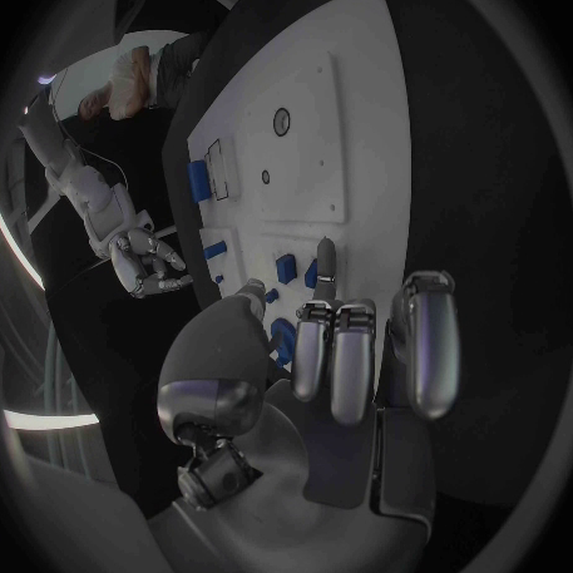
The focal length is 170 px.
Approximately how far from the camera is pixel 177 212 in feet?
1.630

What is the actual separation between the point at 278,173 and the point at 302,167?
0.097 feet

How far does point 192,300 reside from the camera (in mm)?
1164

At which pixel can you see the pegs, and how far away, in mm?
[286,270], 174 mm

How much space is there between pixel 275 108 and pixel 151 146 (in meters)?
1.427

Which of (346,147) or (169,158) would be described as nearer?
(346,147)

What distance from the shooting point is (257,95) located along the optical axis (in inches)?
5.26

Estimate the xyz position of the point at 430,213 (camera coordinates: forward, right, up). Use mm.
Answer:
(89, 100, 40)

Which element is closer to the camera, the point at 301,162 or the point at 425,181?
the point at 425,181

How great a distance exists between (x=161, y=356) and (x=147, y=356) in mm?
110

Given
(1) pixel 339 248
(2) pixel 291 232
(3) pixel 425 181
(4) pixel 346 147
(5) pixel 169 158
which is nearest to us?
(3) pixel 425 181

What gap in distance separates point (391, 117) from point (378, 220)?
6.2 cm

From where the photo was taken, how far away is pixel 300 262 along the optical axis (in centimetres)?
17.6

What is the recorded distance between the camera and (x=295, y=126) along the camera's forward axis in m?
0.121

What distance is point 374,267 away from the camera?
0.130 m

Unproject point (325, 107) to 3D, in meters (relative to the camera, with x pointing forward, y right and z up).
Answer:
(0.099, 0.029, 0.109)

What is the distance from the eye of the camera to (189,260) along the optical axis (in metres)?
0.538

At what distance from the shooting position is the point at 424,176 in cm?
8.3
